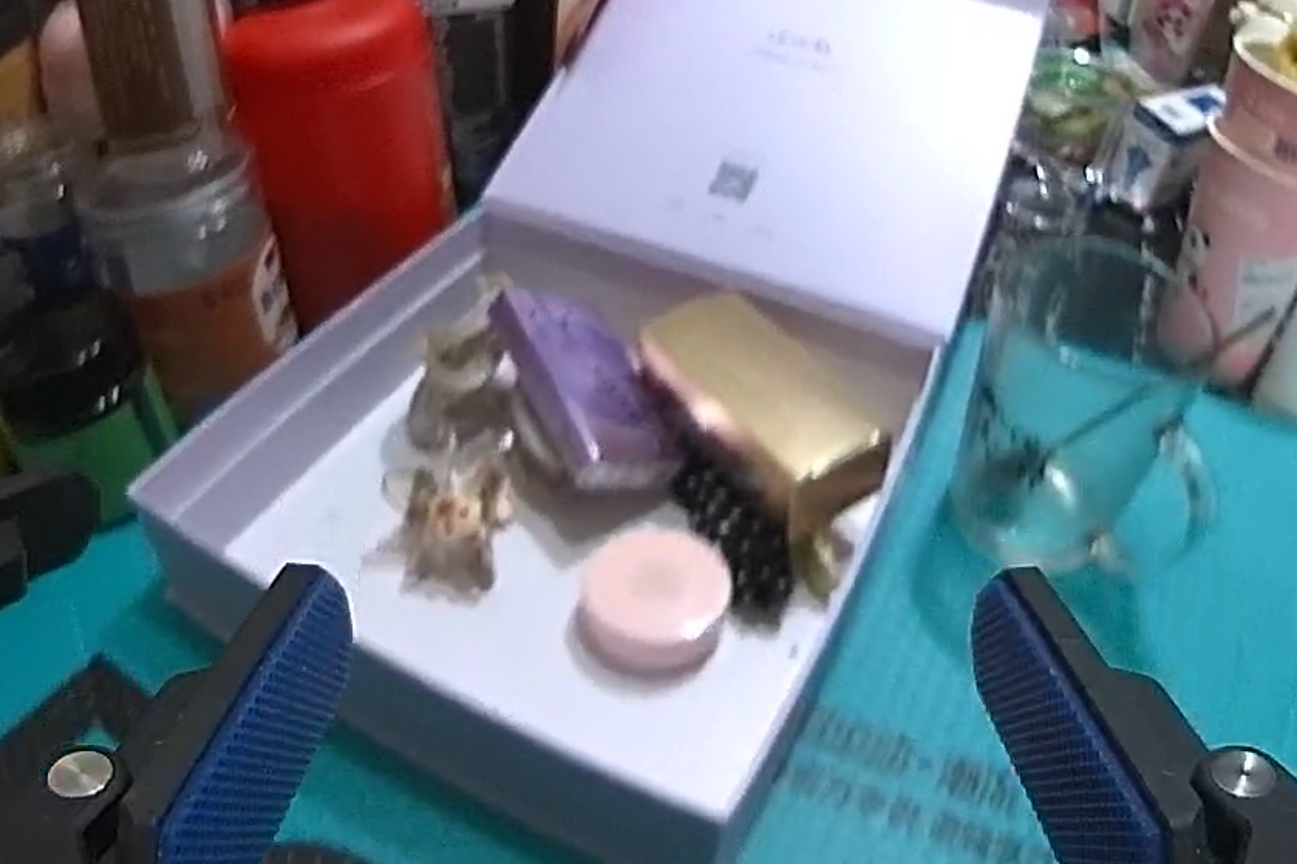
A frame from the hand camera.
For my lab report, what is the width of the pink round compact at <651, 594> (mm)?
About 49 mm, judging by the image.
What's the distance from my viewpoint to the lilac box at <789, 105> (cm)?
Maybe 43.5 cm.
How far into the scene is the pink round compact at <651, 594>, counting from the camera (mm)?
307 mm, roughly.
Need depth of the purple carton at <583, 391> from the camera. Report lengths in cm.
35.2 cm or so.
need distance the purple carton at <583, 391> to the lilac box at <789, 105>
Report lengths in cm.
About 17.5 cm, straight-line.
